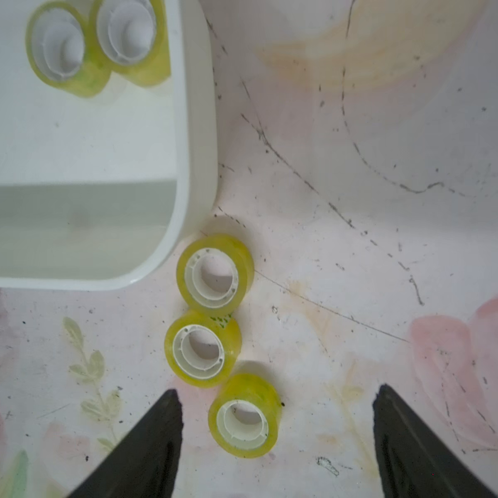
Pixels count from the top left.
If the photo is rotated 180 degrees, on which side of the boxed yellow roll @ (128, 23) does the lowest tape roll @ (247, 436) appear, left or right?
Answer:
Left.
Would sliding the boxed yellow roll @ (128, 23) a little leftward in the image bring it nearer to the lowest tape roll @ (247, 436)?
Answer:
No.
Reading the picture downward from its upper edge, which comes last, the lowest tape roll @ (247, 436) or the boxed yellow roll @ (128, 23)?
Answer:
The lowest tape roll.
